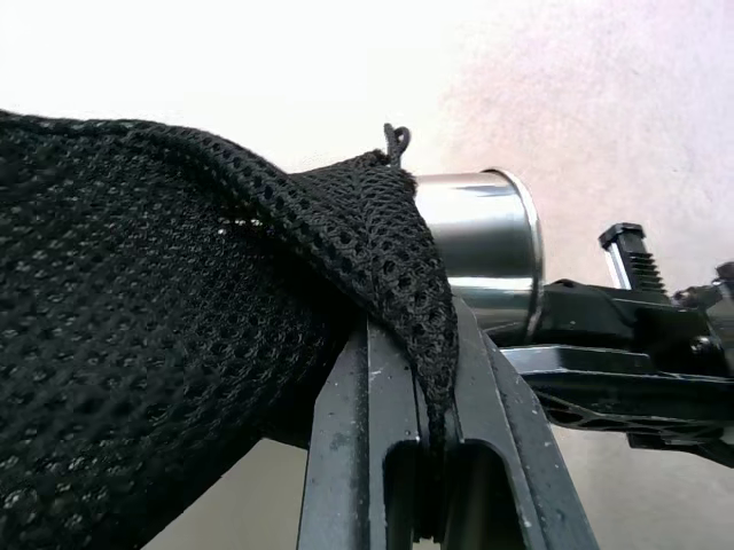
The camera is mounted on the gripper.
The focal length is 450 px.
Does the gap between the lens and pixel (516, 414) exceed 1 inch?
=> Yes.
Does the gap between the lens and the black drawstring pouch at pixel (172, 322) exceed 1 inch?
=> Yes.
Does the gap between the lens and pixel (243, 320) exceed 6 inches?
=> No.
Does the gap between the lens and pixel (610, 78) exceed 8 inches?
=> Yes.
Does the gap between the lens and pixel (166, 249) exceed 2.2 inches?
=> Yes.
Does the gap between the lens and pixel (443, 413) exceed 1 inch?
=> Yes.
